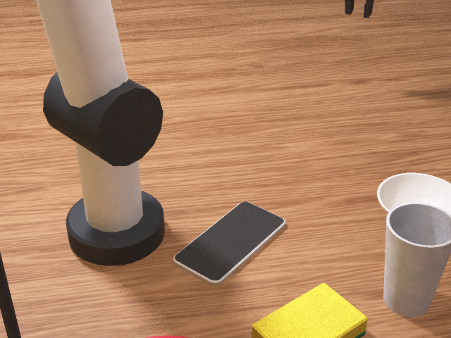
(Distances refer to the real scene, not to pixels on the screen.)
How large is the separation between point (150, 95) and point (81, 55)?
0.093 m

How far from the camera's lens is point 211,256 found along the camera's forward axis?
83.9 centimetres

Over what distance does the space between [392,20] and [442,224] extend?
78.4 cm

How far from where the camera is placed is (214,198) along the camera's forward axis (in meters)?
0.946

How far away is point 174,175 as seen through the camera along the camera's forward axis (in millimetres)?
990

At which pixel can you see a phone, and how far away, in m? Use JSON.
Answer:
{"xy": [229, 243], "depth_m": 0.859}

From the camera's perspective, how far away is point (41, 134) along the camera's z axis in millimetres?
1079

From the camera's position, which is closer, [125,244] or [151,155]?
[125,244]

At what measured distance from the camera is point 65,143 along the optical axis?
1.059 m

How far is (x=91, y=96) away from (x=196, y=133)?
0.369 metres

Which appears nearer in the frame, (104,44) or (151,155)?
(104,44)

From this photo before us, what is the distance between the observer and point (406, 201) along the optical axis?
36.75 inches

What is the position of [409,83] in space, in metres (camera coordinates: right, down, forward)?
(0.319, -0.148, 1.215)

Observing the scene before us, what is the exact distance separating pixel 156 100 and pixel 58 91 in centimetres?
10.6

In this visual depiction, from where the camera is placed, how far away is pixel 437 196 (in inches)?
36.48

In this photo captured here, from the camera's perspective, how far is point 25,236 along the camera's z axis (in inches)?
34.71

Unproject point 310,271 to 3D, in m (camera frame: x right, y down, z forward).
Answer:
(0.100, 0.121, 0.830)

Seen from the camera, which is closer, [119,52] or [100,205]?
[119,52]
